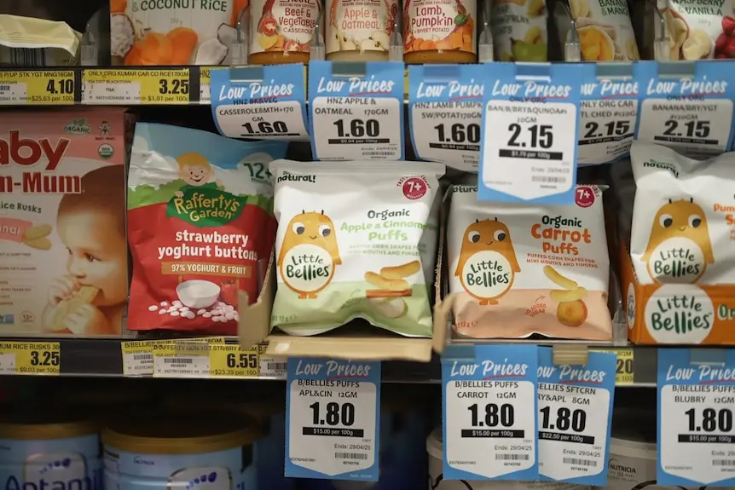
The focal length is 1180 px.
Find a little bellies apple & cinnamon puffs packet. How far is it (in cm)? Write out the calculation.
Position in the image: (355, 245)
Edge pixels: (330, 329), (379, 162)
Apparent size = √((379 - 330)² + (329 - 162)²) = 174 px
Actual size ≈ 14.5 cm
Depth = focal length · actual size / apparent size = 1180 · 14.5 / 174 = 98.3 cm
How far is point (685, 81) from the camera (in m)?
0.929
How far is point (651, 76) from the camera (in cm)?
93.2
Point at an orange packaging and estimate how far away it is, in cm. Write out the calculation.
Position in the image: (529, 267)
Edge pixels: (447, 250), (607, 285)
Apparent size = √((607 - 447)² + (285 - 250)²) = 164 px
Actual size ≈ 13.7 cm
Depth = focal length · actual size / apparent size = 1180 · 13.7 / 164 = 98.6 cm
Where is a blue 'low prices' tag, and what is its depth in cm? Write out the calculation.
Position in the image: (530, 133)
Edge pixels: (523, 201), (535, 63)
Apparent size = √((535 - 523)² + (201 - 63)²) = 139 px
Actual size ≈ 10.9 cm
Depth = focal length · actual size / apparent size = 1180 · 10.9 / 139 = 92.5 cm
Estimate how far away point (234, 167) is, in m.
1.028
